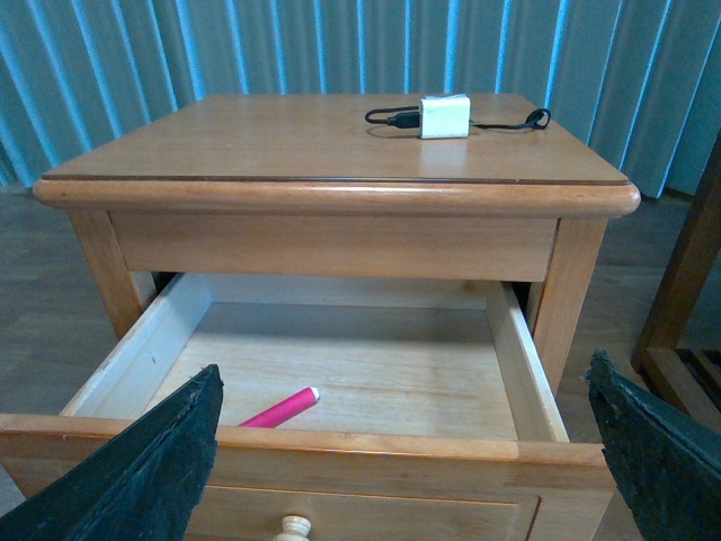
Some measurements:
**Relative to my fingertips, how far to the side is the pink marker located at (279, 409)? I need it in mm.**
81 mm left.

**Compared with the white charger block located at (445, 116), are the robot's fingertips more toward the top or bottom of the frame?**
Bottom.

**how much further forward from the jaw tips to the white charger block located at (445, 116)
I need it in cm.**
About 38.8 cm.

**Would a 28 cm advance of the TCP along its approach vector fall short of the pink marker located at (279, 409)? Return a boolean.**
False

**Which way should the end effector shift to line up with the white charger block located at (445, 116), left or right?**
Right.

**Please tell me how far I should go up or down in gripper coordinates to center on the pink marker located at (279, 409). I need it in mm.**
235 mm down.

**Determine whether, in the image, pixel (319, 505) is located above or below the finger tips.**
Below.

